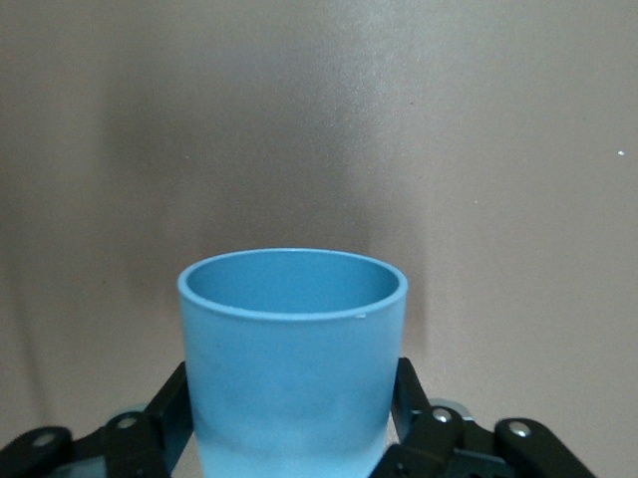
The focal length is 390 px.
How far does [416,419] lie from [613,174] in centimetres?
14.9

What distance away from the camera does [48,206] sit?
0.177 metres

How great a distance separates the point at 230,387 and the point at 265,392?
11 mm

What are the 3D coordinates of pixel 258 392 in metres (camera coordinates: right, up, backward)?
(-0.018, -0.044, -0.110)

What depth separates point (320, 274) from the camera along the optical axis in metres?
0.172

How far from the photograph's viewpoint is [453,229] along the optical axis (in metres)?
0.177

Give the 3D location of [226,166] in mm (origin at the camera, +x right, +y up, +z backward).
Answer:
(-44, 34, -178)

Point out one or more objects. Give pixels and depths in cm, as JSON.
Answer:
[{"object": "light-blue cup", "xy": [290, 358], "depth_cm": 10.7}]

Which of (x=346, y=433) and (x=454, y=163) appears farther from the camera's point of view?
(x=454, y=163)

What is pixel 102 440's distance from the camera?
10.8 cm

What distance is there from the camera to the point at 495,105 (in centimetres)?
17.6

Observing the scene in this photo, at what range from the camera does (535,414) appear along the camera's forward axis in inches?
6.99

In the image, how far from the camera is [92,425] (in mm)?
177

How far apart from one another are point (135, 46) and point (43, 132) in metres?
0.059

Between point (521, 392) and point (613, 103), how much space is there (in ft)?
0.460

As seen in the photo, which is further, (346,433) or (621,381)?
(621,381)

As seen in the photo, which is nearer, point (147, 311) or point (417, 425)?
point (417, 425)

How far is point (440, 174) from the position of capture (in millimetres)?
176
